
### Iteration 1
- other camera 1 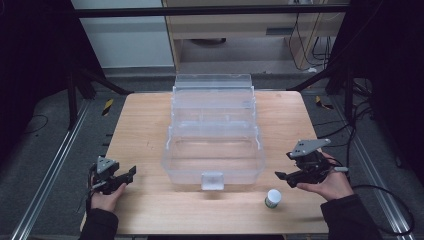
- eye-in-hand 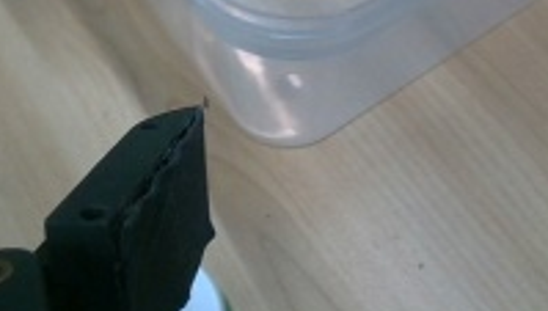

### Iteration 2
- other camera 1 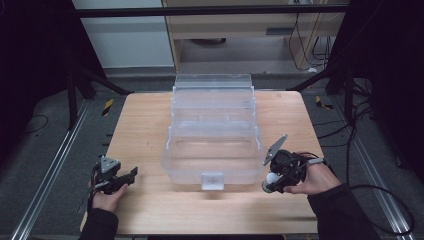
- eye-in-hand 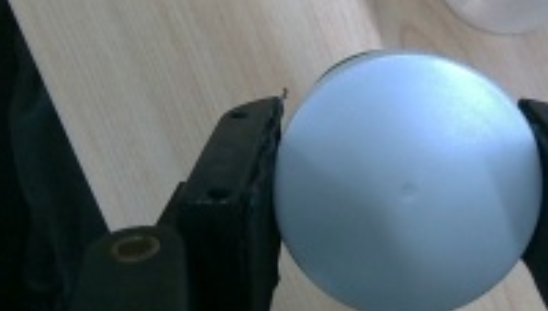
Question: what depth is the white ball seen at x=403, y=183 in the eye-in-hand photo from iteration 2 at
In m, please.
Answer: About 0.084m

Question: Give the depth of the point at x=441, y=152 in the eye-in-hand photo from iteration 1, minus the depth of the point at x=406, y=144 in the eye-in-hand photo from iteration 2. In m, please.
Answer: 0.157m

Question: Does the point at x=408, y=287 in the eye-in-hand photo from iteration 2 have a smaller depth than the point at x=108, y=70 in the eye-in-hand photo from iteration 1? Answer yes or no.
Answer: Yes

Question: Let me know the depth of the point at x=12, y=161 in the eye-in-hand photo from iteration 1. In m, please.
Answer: About 0.242m

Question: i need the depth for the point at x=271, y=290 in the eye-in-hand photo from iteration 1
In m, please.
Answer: About 0.225m

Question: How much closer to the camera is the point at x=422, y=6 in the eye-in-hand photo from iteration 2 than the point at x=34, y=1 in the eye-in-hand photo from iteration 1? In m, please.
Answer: 0.050m

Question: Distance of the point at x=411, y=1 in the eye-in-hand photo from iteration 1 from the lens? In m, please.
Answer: About 0.156m

